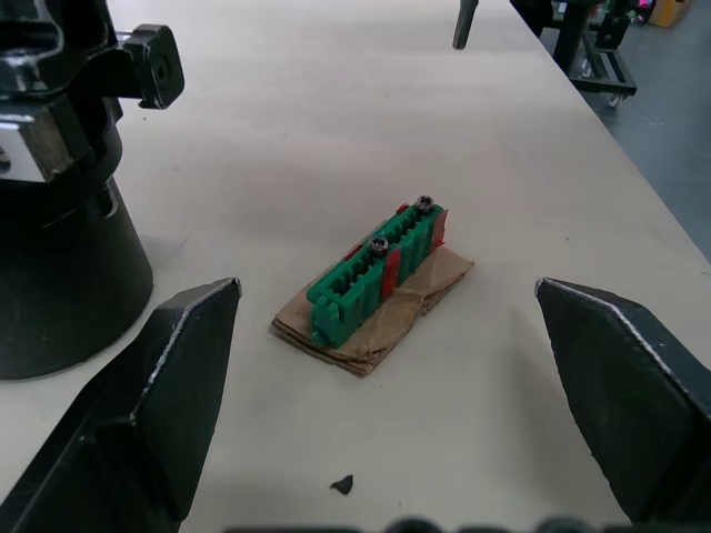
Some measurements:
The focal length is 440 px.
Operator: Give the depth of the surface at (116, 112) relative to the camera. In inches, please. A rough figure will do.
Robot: 3
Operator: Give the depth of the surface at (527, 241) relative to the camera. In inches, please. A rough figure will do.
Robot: 5
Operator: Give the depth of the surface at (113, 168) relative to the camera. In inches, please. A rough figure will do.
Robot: 3
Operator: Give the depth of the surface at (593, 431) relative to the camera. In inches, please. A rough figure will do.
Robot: 3
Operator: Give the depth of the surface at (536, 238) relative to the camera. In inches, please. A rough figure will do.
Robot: 5
